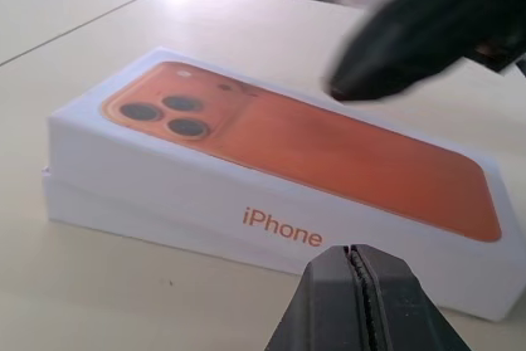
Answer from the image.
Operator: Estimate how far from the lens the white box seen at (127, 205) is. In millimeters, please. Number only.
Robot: 188
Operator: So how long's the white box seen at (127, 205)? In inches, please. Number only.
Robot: 7.1
